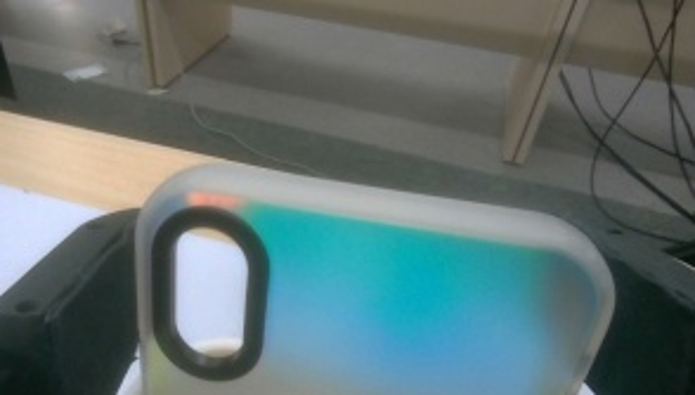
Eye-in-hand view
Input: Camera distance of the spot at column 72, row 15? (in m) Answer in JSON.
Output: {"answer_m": 2.120}
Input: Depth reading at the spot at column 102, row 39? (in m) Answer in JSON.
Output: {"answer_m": 1.960}
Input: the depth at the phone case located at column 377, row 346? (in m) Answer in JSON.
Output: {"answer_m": 0.079}
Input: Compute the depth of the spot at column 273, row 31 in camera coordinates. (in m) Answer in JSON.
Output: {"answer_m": 2.207}
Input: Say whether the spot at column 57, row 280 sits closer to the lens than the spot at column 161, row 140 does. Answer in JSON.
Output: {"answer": true}
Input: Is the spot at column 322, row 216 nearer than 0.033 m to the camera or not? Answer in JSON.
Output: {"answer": false}
